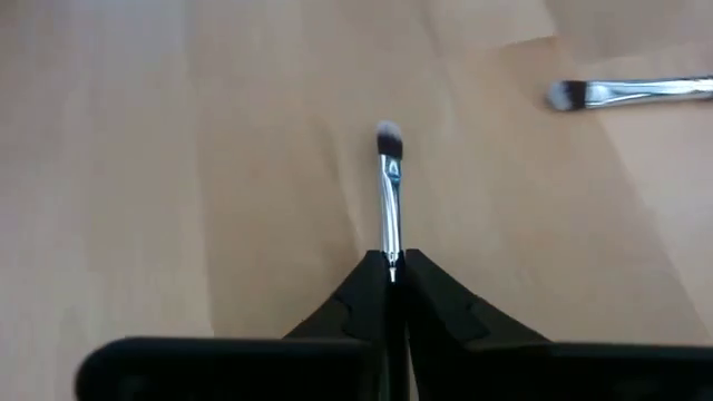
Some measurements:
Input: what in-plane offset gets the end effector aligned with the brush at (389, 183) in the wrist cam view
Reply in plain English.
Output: 0.1 centimeters to the left and 2.2 centimeters up to line up with the brush at (389, 183).
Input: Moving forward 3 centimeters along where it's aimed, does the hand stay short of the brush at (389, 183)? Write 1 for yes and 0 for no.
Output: 0
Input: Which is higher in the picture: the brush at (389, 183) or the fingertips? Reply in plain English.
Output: In the picture, the brush at (389, 183) appears higher than the fingertips.
